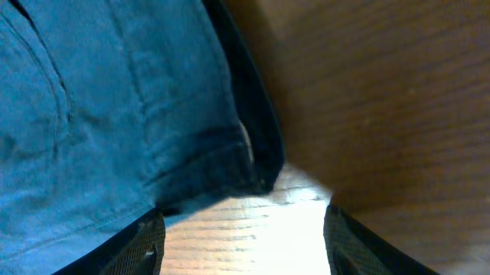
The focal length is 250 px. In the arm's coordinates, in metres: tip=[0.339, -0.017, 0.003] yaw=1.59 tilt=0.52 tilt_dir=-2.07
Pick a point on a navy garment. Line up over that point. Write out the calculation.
Navy garment: at (123, 145)
Where the gripper would land: (260, 208)
Gap right in the picture ≈ -0.070 m
Gap up in the picture ≈ 0.024 m
Picture right, in the arm's axes = (cos(yaw), sin(yaw)) = (cos(1.59), sin(1.59)) = (-0.019, 1.000)
Picture up, in the arm's axes = (-sin(yaw), cos(yaw)) = (-1.000, -0.019)
Move = gap right · picture right + gap up · picture up = -0.070 · (-0.019, 1.000) + 0.024 · (-1.000, -0.019) = (-0.023, -0.070) m
New position = tip + move = (0.339, -0.017) + (-0.023, -0.070) = (0.316, -0.087) m
Distance to move = √((-0.023)² + (-0.070)²) = 0.074 m
Lined up to begin with (within 0.02 m)? 0.074 ≥ 0.02, so no
